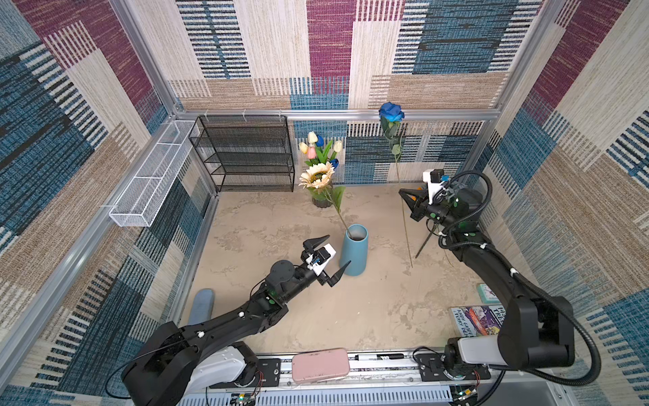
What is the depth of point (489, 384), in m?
0.73
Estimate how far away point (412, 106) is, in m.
0.98
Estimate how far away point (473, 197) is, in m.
0.63
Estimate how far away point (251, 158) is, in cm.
114.7
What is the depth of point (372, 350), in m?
0.81
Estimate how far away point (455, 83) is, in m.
0.92
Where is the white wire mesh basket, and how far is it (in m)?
(148, 188), 0.754 m
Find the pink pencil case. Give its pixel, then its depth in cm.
(334, 363), 74.7 cm
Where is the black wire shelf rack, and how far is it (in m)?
(239, 153), 1.130 m
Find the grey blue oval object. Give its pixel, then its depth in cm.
(202, 306), 84.0 cm
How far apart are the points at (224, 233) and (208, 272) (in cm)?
17.4
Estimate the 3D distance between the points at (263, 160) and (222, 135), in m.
0.19
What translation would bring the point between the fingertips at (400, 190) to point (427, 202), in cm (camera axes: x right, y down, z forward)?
5.0, 3.8, -8.8
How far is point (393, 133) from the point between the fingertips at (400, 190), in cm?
17.6
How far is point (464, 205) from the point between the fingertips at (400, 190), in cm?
20.6
